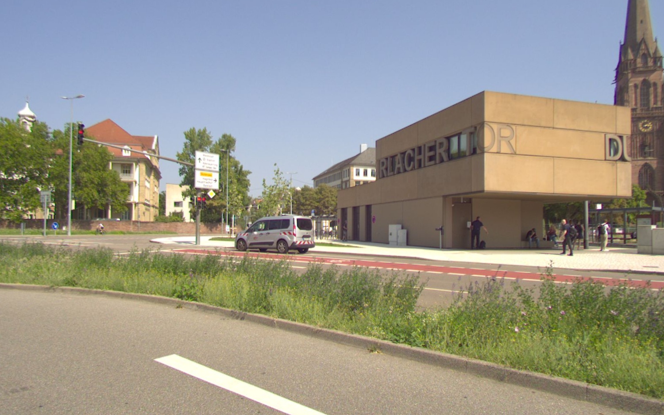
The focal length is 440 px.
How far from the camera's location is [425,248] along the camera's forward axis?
2624 centimetres

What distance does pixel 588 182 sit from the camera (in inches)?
903

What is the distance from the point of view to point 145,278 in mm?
8508

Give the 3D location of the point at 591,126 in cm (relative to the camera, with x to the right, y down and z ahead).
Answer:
(1327, -402, 2306)

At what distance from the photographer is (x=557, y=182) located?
72.9 ft

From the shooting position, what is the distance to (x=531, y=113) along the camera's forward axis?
22.0 meters

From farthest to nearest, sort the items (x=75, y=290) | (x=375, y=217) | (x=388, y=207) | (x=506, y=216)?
(x=375, y=217), (x=388, y=207), (x=506, y=216), (x=75, y=290)

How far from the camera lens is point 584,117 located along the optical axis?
23.0 meters

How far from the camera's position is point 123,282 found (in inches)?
335

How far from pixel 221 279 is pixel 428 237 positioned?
751 inches

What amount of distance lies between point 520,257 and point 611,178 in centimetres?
741

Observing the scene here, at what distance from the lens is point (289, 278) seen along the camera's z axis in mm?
8490

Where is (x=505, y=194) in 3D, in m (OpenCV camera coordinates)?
(8.24, -0.59, 21.29)

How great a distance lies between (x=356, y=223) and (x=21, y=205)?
6255cm

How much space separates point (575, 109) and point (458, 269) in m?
12.9

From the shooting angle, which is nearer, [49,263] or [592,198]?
[49,263]

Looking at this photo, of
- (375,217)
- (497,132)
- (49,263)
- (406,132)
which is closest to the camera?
(49,263)

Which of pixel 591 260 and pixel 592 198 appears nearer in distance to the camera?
pixel 591 260

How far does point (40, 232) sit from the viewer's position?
6062 cm

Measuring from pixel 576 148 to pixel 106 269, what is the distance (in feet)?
72.2

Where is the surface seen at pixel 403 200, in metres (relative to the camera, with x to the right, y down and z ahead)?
(4.65, -0.46, 28.75)

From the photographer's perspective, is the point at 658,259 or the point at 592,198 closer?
the point at 658,259

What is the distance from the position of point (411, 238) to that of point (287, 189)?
10.5 meters
